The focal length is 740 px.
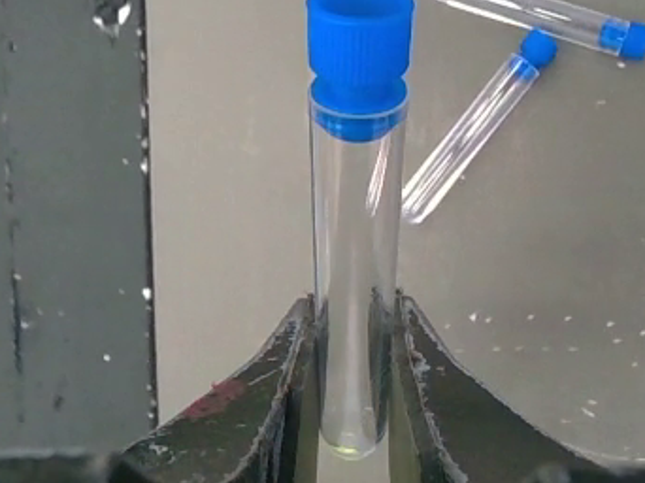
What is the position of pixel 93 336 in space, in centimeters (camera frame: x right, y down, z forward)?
(-9.7, 4.1, 32.5)

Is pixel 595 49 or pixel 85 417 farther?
pixel 85 417

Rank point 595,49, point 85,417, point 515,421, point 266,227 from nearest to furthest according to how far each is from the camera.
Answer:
point 515,421, point 595,49, point 266,227, point 85,417

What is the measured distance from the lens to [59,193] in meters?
0.323

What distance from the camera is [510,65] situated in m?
0.276

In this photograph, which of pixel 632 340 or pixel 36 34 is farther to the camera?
pixel 36 34

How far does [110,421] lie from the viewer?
32.6 cm

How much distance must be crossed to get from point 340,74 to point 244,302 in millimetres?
232

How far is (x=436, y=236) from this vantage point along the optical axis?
0.290 m

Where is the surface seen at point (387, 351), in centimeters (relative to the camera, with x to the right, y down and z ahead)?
(1.1, 1.8, 12.1)

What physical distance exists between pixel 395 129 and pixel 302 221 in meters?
0.212

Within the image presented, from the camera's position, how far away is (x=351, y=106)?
8.7 cm

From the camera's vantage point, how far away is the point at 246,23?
0.303 m

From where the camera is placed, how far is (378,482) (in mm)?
301

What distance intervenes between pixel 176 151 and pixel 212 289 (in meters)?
0.059

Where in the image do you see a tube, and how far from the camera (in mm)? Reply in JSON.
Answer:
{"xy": [353, 214], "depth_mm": 99}

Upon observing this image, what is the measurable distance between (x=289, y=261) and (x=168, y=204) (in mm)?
57

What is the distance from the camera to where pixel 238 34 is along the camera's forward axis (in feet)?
0.997
